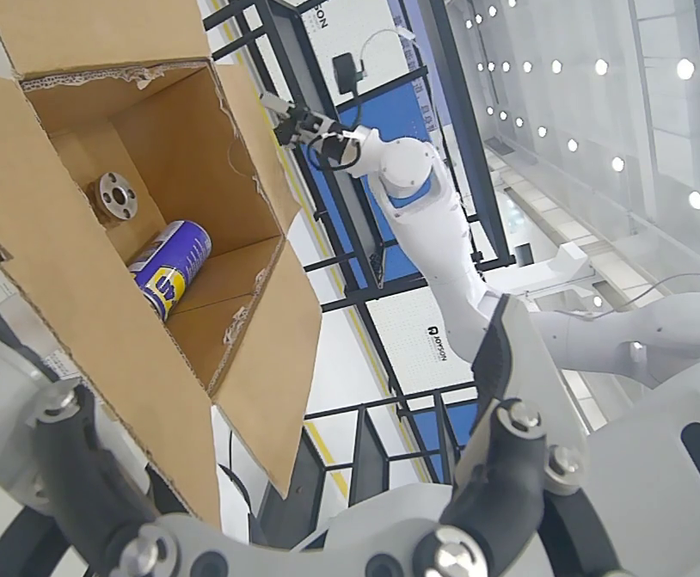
camera proximity the can at <174, 262> vs the spot at <645, 196>:
the can at <174, 262>
the spot at <414, 15> observed depth:
2.72 m
the can at <174, 262> ↔ the flange at <114, 196> distance:
0.10 m
depth offset the spot at <558, 27> relative to the flange at <114, 196>:
4.54 m
depth of the spot at <588, 122>:
5.20 m
